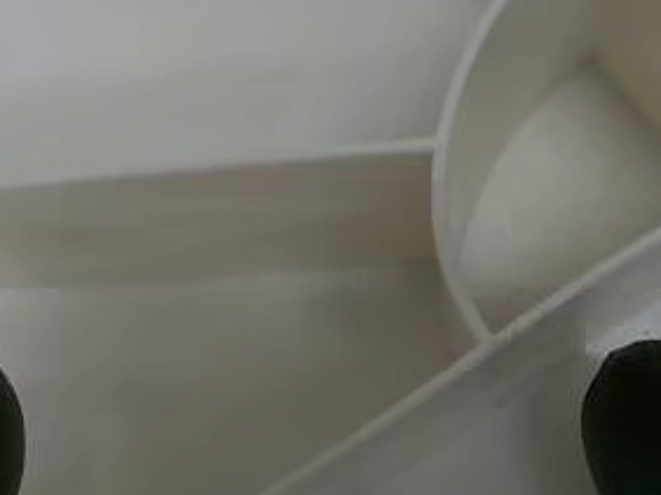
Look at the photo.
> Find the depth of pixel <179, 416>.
approx. 11.9 cm
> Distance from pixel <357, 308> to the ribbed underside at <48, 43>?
approx. 7.1 cm
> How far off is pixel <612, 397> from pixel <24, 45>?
approx. 10.5 cm
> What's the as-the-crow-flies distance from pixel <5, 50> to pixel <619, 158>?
approx. 9.5 cm
